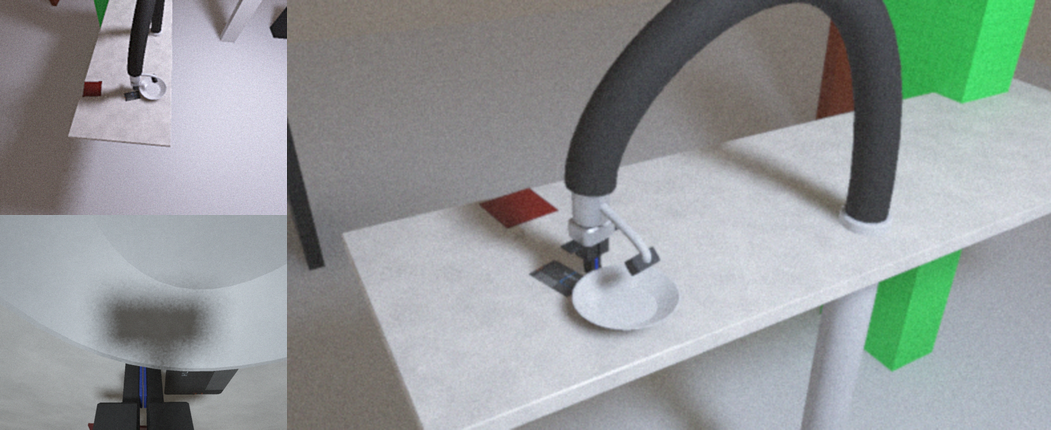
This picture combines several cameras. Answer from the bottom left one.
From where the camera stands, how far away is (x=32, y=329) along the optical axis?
0.309ft

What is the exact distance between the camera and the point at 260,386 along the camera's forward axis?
0.480ft

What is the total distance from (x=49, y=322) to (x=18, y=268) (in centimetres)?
1.9

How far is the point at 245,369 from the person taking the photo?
124 millimetres

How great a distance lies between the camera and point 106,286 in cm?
6.2

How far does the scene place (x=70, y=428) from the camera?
265 millimetres

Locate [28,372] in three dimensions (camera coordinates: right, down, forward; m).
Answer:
(-0.092, 0.040, 0.132)

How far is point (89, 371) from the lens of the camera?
13.0cm

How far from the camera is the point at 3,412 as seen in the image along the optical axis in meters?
0.210

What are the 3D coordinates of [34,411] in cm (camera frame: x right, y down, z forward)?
(-13.7, 11.3, 20.6)

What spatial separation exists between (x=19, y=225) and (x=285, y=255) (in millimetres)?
85

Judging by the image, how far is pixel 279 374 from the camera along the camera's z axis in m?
0.130

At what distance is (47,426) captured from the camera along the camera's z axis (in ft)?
0.846

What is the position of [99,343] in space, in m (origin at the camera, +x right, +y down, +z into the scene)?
(-0.018, 0.009, 0.067)
